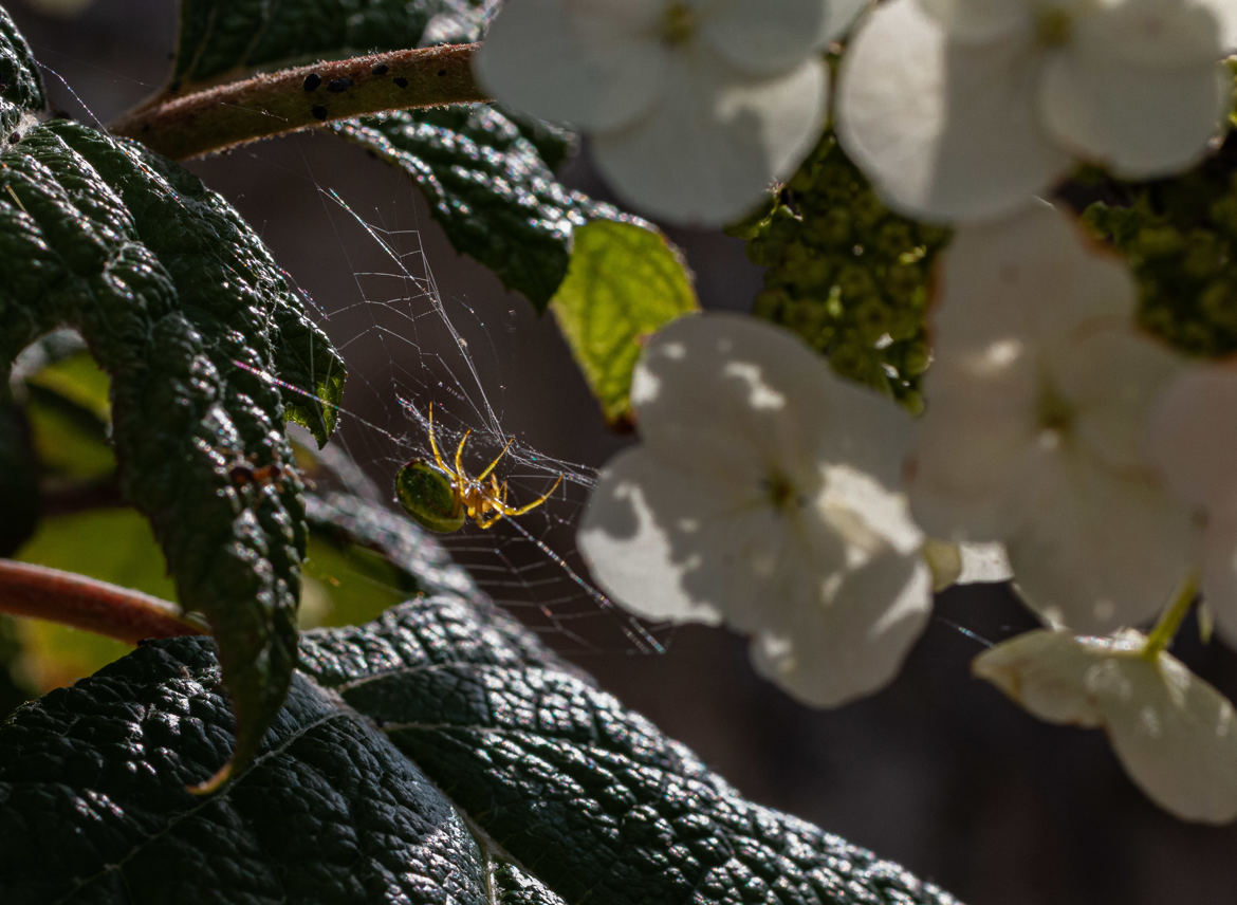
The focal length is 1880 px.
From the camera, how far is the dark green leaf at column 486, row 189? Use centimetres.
approx. 19.1 cm

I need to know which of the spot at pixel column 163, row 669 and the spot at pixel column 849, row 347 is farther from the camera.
the spot at pixel column 163, row 669

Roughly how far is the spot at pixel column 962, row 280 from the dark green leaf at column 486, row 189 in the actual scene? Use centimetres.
approx. 7.8 cm

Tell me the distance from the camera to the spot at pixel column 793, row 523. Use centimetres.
approx. 13.2 cm

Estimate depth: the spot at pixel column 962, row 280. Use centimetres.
approx. 12.4 cm

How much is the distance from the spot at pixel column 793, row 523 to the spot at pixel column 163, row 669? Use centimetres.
approx. 6.5 cm

